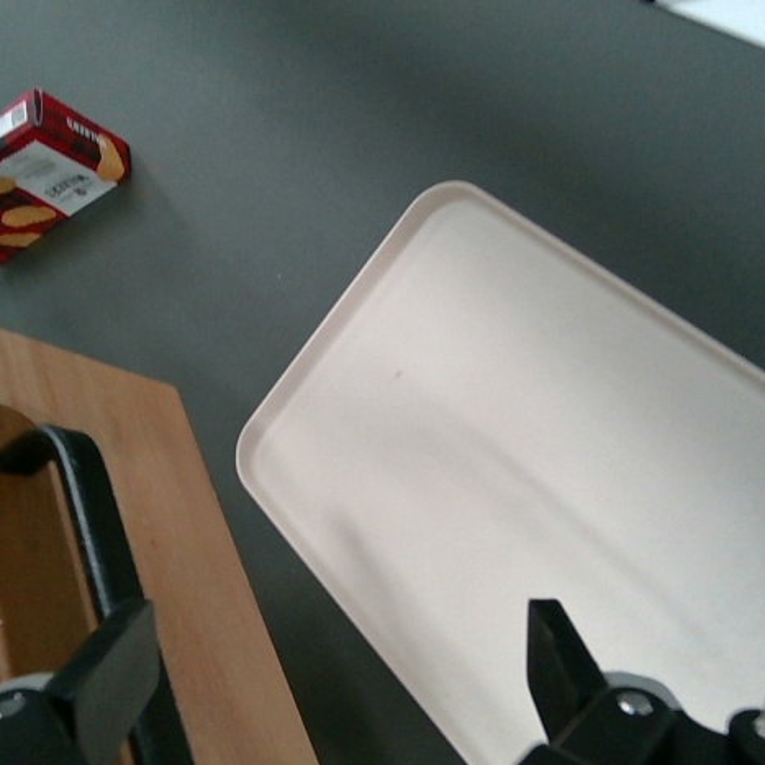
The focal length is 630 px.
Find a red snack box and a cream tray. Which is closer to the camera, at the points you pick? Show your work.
Red snack box: at (12, 179), depth ≈ 58.3 cm
Cream tray: at (579, 474), depth ≈ 37.1 cm
Comparison: 37.1 < 58.3
Closer: cream tray
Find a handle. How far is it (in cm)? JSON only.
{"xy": [87, 498], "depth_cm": 18.2}
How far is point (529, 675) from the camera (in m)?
0.136
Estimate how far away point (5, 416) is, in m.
0.198
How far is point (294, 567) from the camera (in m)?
0.446
